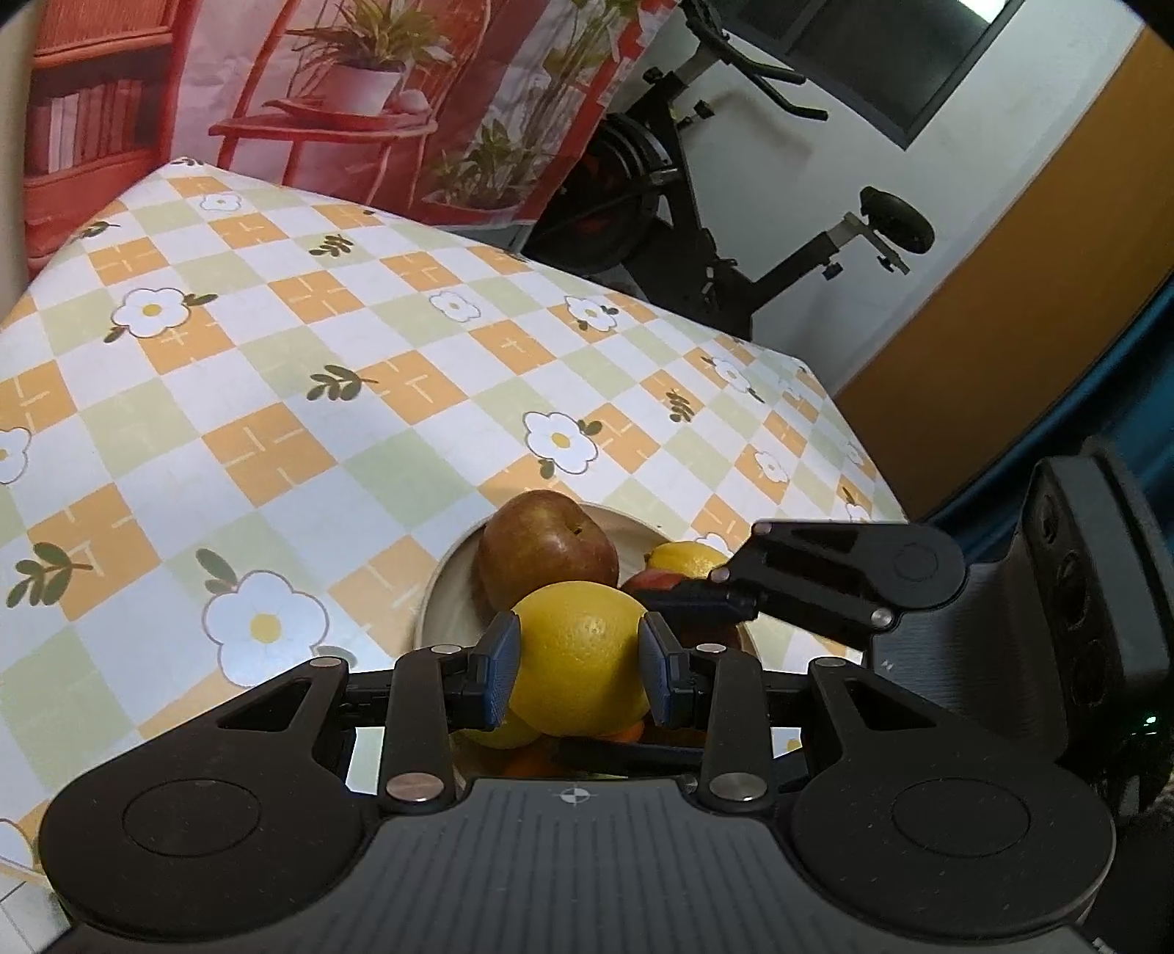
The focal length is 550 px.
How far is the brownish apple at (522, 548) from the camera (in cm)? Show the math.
Real size ~ 5.8 cm
Opposite edges: (476, 559), (602, 531)
Size in pixels = sqrt((602 - 476)**2 + (559 - 531)**2) = 129 px
Depth = focal length * real size / size in pixels = 550 * 5.8 / 129 = 24.7 cm
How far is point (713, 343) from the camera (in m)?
0.62
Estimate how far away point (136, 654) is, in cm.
16.1
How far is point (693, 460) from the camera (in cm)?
43.5
